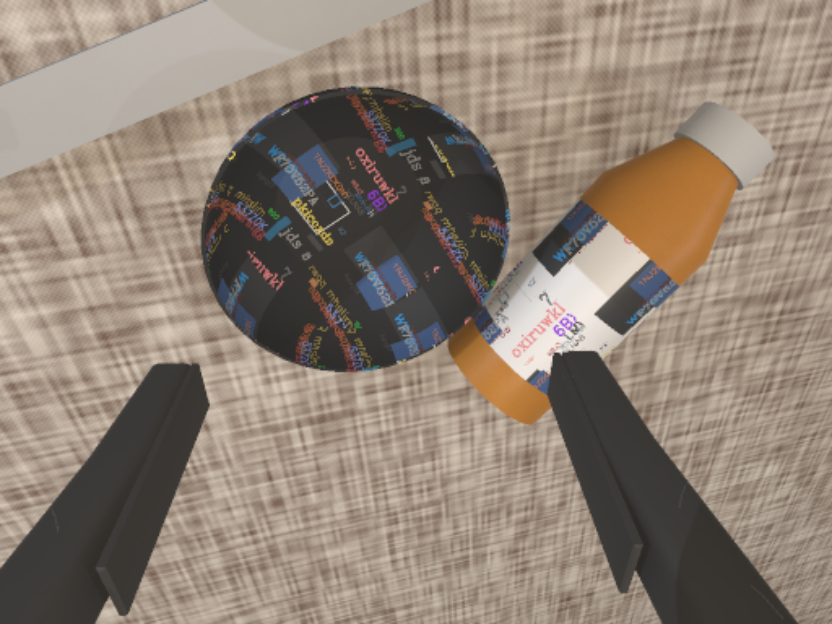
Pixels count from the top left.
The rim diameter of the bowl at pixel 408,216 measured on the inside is 93 mm.
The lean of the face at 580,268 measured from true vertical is 36 deg.
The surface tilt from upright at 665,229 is 62 deg.
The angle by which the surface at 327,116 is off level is 44 deg.
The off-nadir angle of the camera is 36 deg.
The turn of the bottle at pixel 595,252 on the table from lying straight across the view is 49 deg.
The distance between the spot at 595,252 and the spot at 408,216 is 67 mm.
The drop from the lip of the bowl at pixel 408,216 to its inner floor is 31 mm.
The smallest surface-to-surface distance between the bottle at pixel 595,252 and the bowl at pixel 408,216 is 12 mm.
